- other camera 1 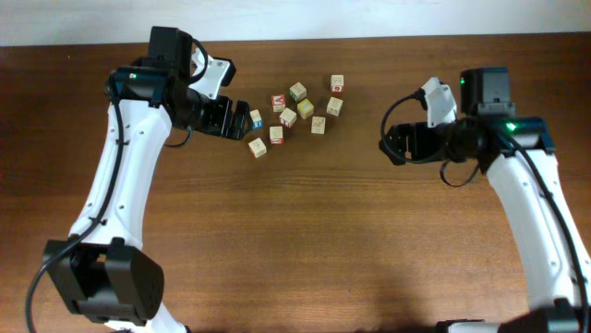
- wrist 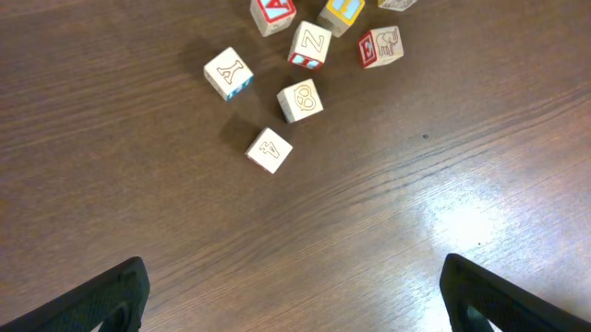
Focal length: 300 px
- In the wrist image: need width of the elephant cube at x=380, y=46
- About 4.2 centimeters.
